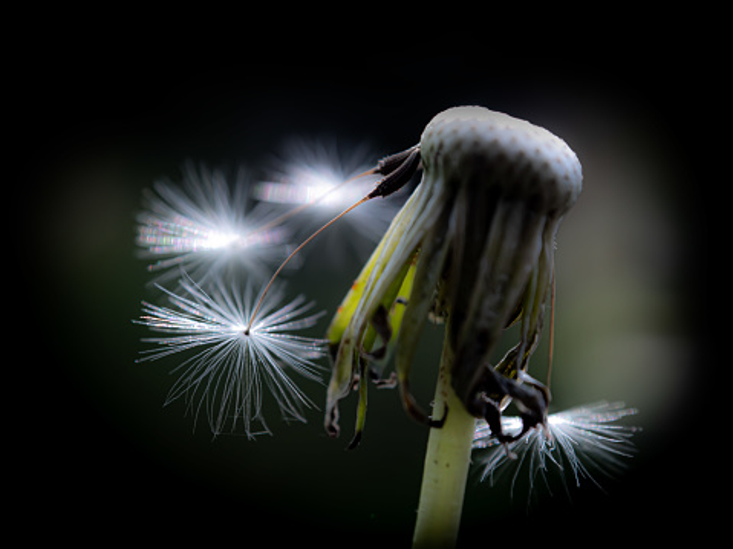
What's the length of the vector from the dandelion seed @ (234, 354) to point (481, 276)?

roughly 1.9 cm

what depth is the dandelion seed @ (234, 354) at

roughly 4.2 cm

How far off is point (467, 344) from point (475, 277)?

roughly 0.3 cm

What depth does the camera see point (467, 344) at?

roughly 2.9 cm

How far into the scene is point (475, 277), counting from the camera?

roughly 2.9 cm

